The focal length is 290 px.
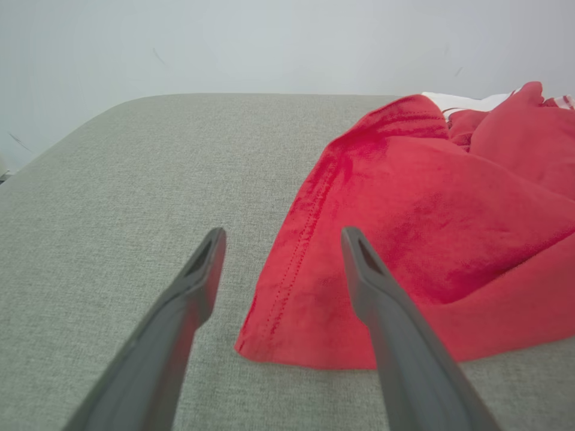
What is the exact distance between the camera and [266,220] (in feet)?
0.679

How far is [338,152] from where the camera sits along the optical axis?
0.647ft

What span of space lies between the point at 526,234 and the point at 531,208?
0.017 m

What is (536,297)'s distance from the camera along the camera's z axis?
0.147m

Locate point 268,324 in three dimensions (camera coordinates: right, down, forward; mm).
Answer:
(-10, 56, 144)

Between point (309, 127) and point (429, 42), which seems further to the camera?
point (429, 42)

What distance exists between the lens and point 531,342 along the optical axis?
0.474ft

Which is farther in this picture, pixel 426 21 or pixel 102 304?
pixel 426 21

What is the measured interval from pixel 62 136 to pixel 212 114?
0.568 m

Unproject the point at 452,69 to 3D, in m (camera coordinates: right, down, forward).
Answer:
(0.308, -0.273, 0.548)

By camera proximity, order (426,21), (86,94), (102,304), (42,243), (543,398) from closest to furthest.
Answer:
1. (543,398)
2. (102,304)
3. (42,243)
4. (426,21)
5. (86,94)

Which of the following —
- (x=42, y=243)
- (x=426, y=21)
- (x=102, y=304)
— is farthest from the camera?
(x=426, y=21)

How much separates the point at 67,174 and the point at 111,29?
0.442m

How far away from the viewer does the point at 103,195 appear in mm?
237

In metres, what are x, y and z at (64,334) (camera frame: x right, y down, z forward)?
(-0.128, 0.068, 0.155)

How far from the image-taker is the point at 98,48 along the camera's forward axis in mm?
565

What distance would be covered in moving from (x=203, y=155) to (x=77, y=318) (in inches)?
6.66

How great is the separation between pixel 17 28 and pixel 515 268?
0.876 meters

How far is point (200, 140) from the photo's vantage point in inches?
11.72

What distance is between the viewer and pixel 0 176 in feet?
2.364

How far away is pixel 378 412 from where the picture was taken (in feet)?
0.404

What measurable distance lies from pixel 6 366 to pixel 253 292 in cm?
14.4
